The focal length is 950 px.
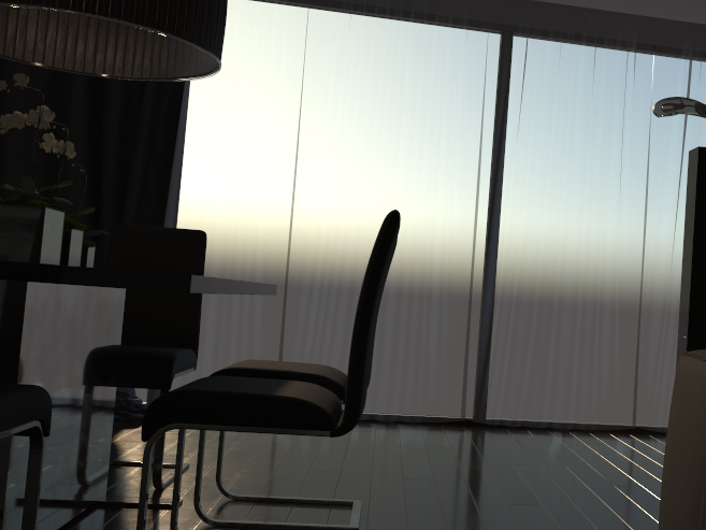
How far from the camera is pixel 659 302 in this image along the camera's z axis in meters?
5.78

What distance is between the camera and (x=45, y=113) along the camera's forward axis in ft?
9.50

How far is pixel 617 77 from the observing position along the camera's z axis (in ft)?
19.1

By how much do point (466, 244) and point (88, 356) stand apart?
3.10 m

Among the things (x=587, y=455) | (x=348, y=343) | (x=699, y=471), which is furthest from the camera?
(x=348, y=343)

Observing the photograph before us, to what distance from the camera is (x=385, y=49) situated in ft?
18.8

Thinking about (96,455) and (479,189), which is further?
(479,189)

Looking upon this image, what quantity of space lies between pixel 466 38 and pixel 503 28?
254 mm

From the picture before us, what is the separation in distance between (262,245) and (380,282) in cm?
333

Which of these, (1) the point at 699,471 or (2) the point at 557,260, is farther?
(2) the point at 557,260

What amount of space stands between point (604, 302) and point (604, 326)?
15 centimetres

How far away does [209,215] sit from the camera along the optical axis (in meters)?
5.61

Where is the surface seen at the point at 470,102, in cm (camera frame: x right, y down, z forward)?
(72, -100, 577)

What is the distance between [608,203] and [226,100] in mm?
2398

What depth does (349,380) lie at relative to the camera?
2352 mm

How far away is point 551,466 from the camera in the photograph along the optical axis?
14.5ft

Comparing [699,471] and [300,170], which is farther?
[300,170]

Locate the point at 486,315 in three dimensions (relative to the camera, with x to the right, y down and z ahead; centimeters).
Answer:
(81, 31, 572)

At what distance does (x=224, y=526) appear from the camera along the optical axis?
304cm

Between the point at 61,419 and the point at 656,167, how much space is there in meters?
4.16

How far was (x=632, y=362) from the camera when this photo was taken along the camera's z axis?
5773 millimetres

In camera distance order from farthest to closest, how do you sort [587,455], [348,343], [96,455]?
[348,343], [587,455], [96,455]

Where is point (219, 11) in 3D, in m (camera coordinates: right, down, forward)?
(-0.39, -0.75, 2.89)
